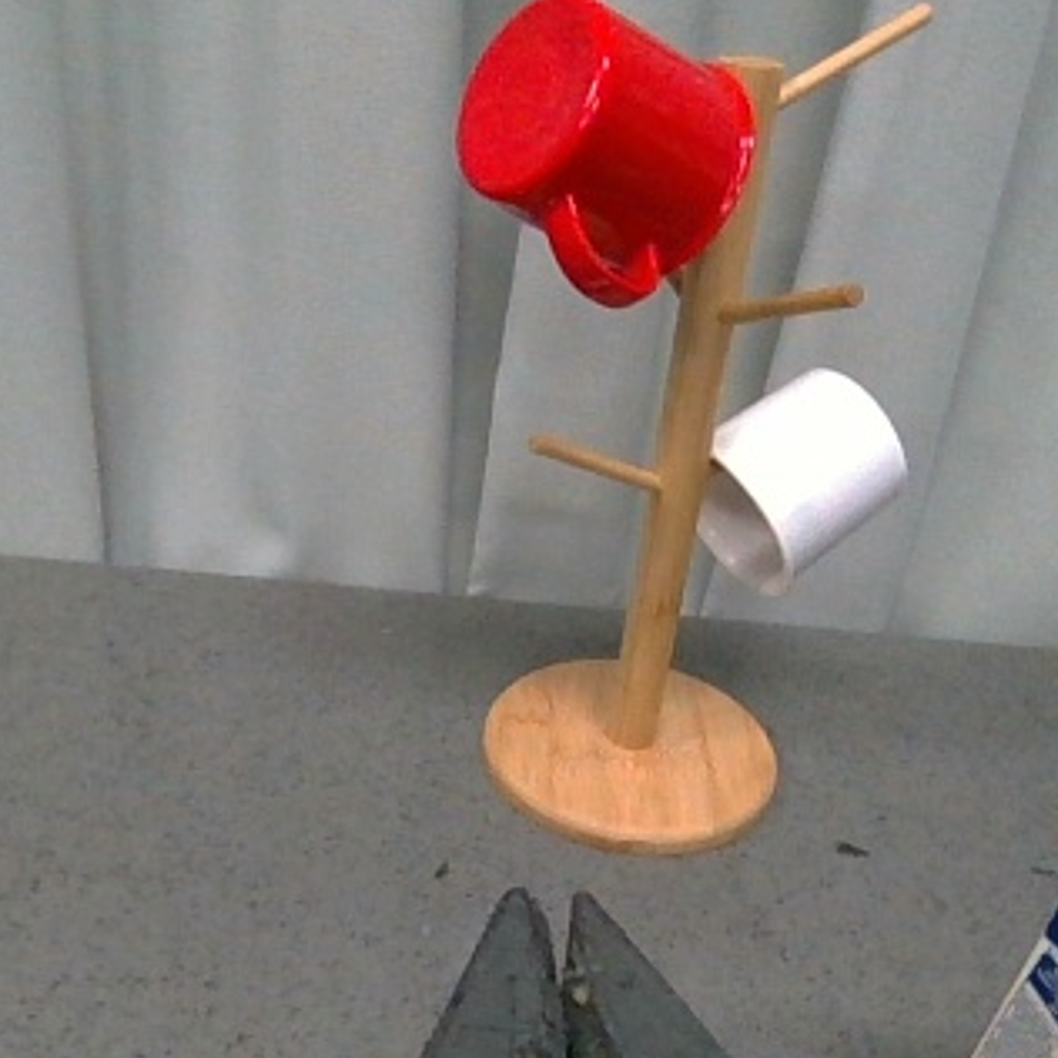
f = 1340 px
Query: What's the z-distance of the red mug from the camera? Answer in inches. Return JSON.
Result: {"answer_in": 15.7}
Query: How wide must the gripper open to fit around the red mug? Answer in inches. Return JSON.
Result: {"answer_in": 3.7}
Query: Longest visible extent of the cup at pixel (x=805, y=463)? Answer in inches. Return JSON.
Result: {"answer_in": 3.7}
